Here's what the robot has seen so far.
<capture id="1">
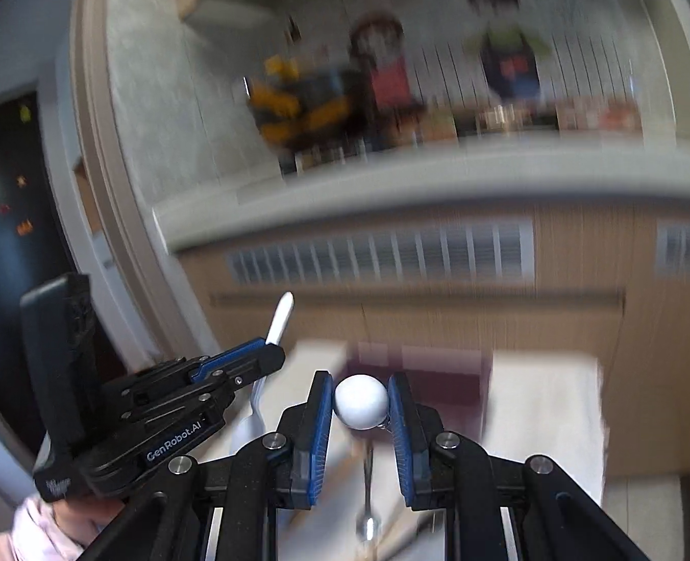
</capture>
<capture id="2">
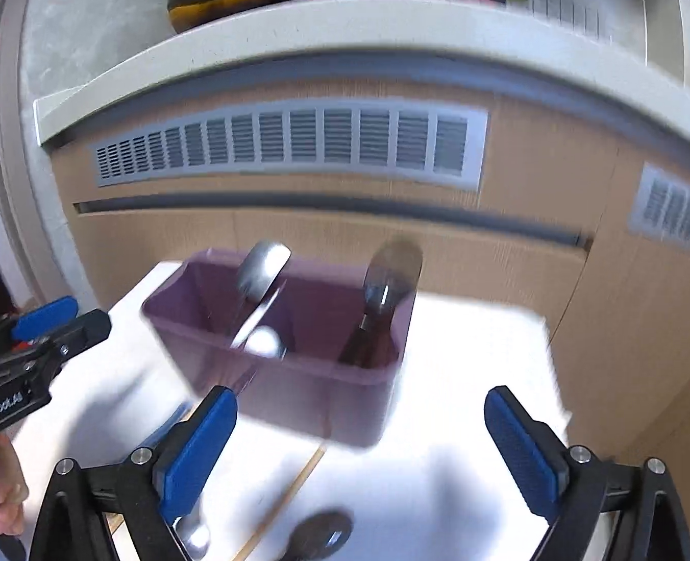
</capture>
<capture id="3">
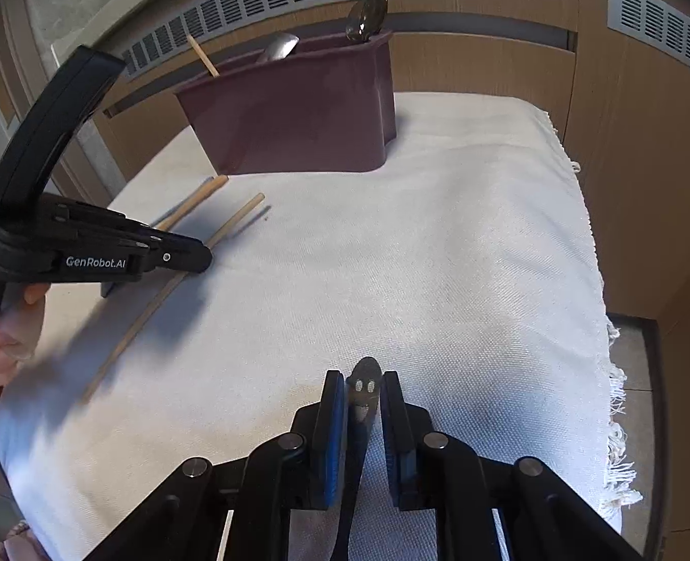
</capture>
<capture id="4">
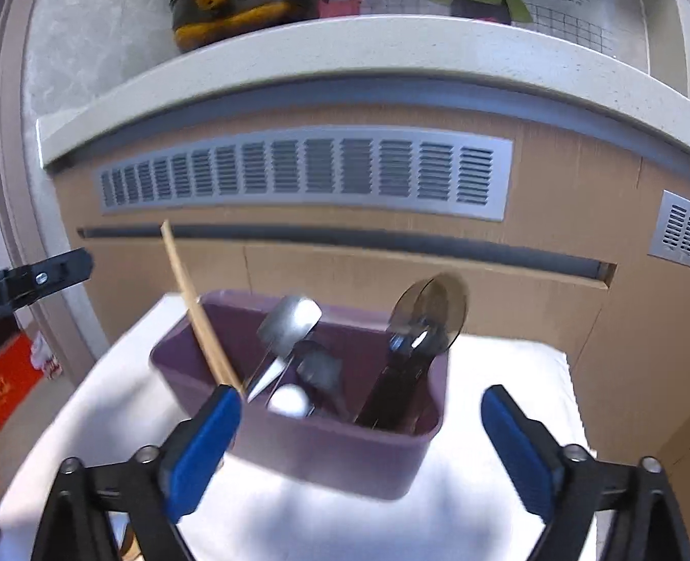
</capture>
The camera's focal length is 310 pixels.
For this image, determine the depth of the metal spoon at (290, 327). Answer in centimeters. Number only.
20.2

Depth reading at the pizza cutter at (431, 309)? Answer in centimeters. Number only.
16.9

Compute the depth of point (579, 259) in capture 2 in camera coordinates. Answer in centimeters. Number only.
27.7

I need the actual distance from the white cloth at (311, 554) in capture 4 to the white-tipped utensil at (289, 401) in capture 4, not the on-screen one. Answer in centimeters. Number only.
11.2

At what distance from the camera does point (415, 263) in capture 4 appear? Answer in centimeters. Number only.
31.4

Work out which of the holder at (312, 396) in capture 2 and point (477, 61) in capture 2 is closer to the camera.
holder at (312, 396) in capture 2

